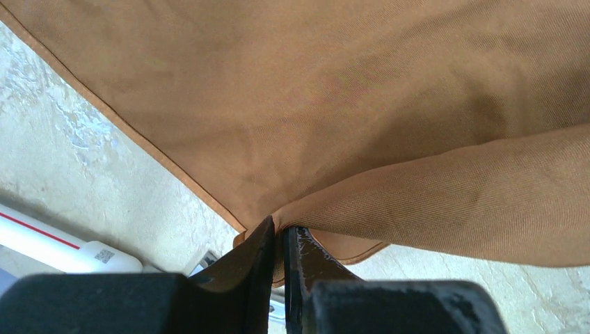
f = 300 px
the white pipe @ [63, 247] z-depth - 22.6 cm
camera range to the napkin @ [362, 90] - 15.7 cm
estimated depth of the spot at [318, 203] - 13.6 cm
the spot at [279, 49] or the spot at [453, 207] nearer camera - The spot at [453, 207]
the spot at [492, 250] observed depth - 13.2 cm
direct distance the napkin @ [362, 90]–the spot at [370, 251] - 10.3 cm
